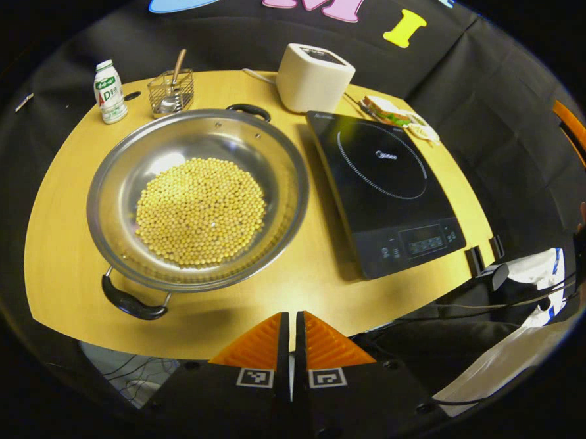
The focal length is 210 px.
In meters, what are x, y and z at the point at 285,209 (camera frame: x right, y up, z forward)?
(-0.009, 0.014, 0.263)

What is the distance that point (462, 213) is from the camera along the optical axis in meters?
0.41

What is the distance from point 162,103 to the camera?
30.7 cm

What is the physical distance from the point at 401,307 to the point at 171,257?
328mm

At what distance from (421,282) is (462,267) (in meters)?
0.15

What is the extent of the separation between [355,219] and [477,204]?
535 mm

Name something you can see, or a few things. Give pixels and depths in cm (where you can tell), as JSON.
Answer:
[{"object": "spoon", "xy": [171, 91], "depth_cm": 28.4}, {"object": "small bottle", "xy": [110, 92]}, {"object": "white toaster", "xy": [311, 77], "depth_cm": 33.2}, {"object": "black induction cooktop", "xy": [381, 188], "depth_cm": 29.7}, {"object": "plate", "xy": [423, 131], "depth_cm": 52.7}, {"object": "wide steel pot", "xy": [198, 198], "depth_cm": 27.6}]

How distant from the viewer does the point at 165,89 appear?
0.27 meters

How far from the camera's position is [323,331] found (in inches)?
4.21

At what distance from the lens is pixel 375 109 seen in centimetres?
47.7

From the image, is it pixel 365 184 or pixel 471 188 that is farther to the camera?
pixel 471 188

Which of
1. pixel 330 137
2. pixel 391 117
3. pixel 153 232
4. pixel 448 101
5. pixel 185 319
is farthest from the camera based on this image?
pixel 448 101

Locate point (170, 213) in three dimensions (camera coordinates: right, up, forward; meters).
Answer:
(-0.166, 0.009, 0.256)

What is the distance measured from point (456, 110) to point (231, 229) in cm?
115.6

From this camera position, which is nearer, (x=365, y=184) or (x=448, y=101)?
(x=365, y=184)

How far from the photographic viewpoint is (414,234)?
26.7cm

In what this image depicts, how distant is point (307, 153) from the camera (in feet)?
1.25

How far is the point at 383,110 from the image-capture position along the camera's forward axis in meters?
0.45
